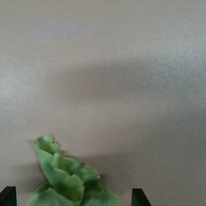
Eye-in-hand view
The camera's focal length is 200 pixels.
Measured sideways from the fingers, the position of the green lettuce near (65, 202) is 0.3 inches to the left.
